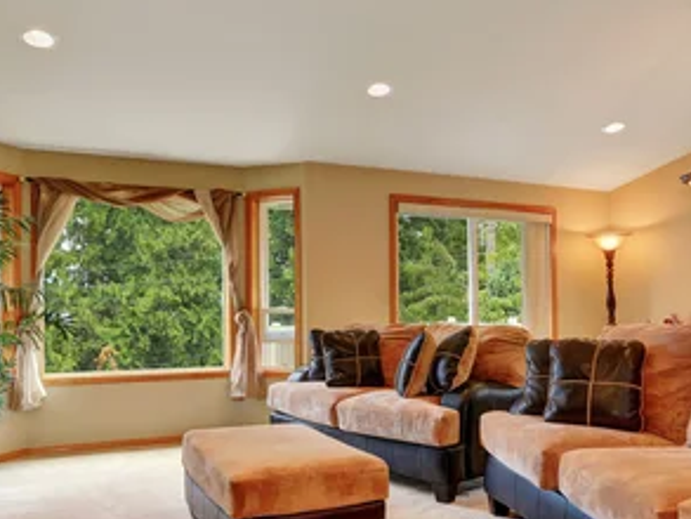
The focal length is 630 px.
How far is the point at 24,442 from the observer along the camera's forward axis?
4694 millimetres

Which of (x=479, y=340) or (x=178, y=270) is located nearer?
(x=479, y=340)

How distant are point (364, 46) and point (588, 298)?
388cm

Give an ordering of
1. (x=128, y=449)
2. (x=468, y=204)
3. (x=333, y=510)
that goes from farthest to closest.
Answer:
(x=468, y=204)
(x=128, y=449)
(x=333, y=510)

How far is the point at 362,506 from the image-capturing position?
247 cm

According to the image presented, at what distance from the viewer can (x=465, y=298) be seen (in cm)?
601

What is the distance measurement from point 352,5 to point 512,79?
1400 millimetres

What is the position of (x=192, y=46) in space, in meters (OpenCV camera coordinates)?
(-0.86, -1.20, 3.68)

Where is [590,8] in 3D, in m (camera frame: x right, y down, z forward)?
(1.38, -1.39, 3.56)

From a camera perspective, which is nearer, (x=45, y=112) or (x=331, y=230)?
(x=45, y=112)

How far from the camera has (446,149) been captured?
17.5 ft

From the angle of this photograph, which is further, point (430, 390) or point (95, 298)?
point (95, 298)

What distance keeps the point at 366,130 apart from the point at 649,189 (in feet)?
10.0

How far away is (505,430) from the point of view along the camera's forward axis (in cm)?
295

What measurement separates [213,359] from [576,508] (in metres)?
3.66

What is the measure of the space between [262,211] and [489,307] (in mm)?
2359

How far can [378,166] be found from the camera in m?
5.52

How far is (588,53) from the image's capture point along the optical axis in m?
4.02

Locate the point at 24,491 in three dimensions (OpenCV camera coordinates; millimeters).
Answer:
(-1915, 1397, 3759)

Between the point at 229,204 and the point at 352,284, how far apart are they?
4.07 feet

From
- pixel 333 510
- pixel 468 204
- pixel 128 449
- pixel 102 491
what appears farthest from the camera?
pixel 468 204

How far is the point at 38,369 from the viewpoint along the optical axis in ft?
15.4

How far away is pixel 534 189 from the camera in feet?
20.3
